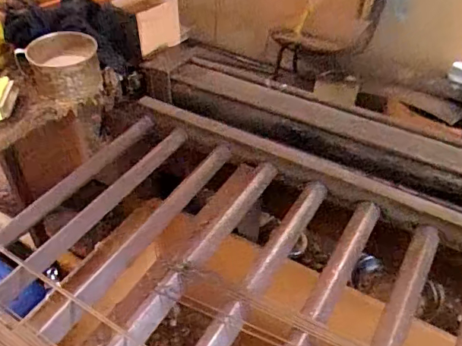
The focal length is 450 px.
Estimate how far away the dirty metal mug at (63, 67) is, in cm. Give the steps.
Opposite edges: (27, 61), (99, 61)
Real size ~ 14.7 cm
Size in the image = 99 - 27 = 72 px
Distance = focal length * real size / size in the image = 450 * 14.7 / 72 = 91.9 cm
